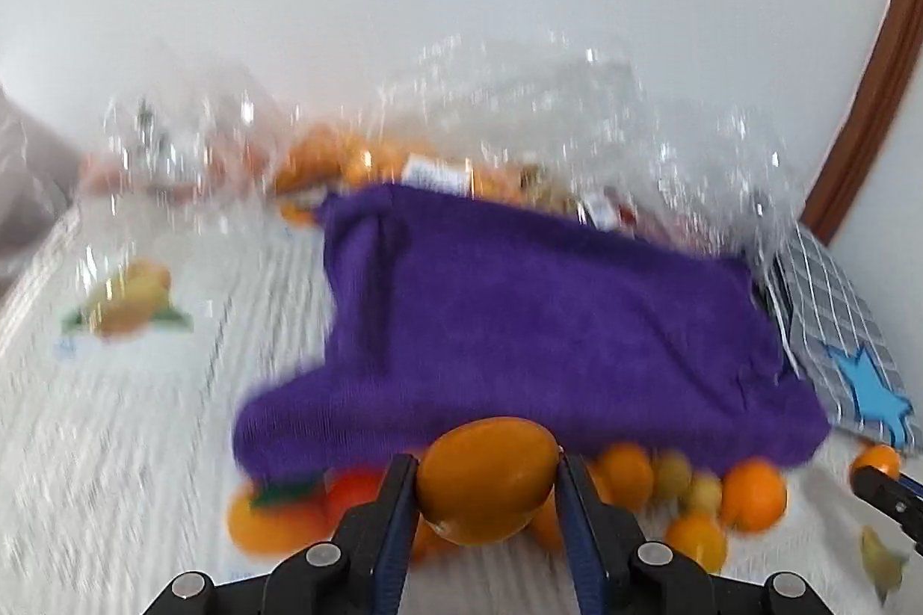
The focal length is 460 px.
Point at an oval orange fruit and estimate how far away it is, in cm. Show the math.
Location: (488, 479)
Edges: (419, 492), (556, 470)
Span in pixels = √((556 - 419)² + (492 - 470)²) = 139 px
Real span ≈ 3.4 cm
Distance from the camera = focal length × real span / span in pixels = 460 × 3.4 / 139 = 11.3 cm
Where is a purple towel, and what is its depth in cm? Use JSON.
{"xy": [533, 326], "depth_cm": 29.6}
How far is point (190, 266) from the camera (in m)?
0.247
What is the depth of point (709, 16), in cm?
39.1
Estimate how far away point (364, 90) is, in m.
0.386
